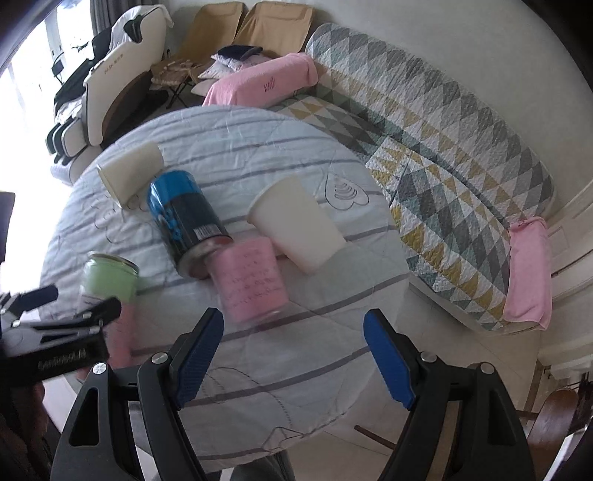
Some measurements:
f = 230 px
[request] How do the surface at (177, 383) and the triangle-pattern quilt located at (463, 167) compare, which is closer to the camera? (Use "missing" if it's out of view.)
[reply] I'd say the surface at (177, 383).
[request] Point to a pink cup, then give the depth in inches. (Use "missing" if it's out of view.)
[reply] (248, 281), 7.3 in
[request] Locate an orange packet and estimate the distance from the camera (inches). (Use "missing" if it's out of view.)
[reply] missing
[request] What distance is the surface at (433, 229) from the camera at?
[reply] Roughly 28.7 in from the viewpoint.
[request] What depth would a depth sensor at the camera report for the surface at (356, 78)?
[reply] About 33.6 in from the camera.
